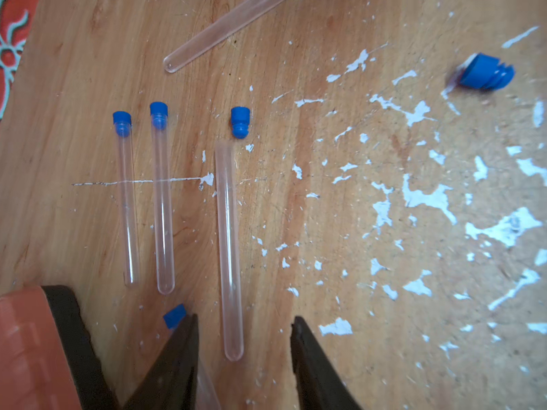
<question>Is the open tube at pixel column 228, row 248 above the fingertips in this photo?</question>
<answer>Yes.</answer>
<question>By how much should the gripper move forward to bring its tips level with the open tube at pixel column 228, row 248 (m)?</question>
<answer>Roughly 0.082 metres.</answer>
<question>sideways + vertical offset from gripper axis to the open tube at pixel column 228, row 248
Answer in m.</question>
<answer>0.015 metres left / 0.027 metres down.</answer>
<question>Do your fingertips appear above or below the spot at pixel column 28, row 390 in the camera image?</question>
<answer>Above.</answer>
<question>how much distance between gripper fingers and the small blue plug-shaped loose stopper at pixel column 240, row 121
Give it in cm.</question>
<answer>Roughly 14.0 centimetres.</answer>
